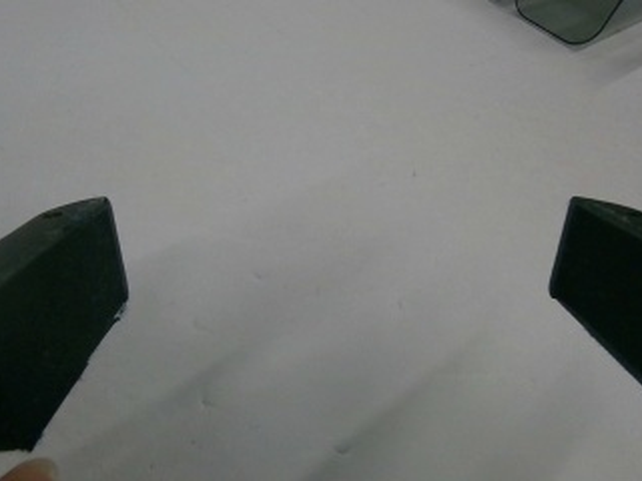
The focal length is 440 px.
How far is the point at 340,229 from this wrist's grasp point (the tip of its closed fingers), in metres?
0.047

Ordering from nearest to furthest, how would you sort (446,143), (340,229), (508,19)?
(340,229)
(446,143)
(508,19)

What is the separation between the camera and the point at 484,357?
0.440ft

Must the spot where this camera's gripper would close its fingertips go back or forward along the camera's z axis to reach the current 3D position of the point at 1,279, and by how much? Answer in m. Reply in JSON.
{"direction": "back", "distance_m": 0.053}

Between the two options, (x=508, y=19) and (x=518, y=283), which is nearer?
(x=518, y=283)

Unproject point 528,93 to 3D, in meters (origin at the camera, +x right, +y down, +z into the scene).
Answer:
(0.110, -0.078, 0.230)

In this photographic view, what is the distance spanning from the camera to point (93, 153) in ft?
0.517

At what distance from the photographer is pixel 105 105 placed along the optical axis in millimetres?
174

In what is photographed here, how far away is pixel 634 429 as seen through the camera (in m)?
0.128

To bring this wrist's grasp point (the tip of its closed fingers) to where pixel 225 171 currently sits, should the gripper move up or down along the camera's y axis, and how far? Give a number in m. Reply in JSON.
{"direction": "up", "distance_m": 0.021}

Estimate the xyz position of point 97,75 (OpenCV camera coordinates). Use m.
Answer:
(-0.095, -0.071, 0.184)

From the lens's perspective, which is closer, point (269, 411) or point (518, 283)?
point (269, 411)

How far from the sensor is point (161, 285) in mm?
131

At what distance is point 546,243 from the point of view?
167mm

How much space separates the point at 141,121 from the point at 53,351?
12.9 cm

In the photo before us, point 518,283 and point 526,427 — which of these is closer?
point 526,427

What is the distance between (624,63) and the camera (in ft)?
0.884

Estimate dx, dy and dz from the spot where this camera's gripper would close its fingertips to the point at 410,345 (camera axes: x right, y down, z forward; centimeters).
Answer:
(2.3, 3.7, 2.5)

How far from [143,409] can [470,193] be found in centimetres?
14.0

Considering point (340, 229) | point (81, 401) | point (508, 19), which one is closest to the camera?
point (81, 401)

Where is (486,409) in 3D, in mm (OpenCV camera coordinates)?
(47, 48, 124)

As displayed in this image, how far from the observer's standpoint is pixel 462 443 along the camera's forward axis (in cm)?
11.8

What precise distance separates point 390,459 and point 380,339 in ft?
0.109

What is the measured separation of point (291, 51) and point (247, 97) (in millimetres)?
45

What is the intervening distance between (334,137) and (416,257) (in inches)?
2.54

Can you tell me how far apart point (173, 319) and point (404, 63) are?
7.00 inches

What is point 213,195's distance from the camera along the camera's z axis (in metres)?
0.155
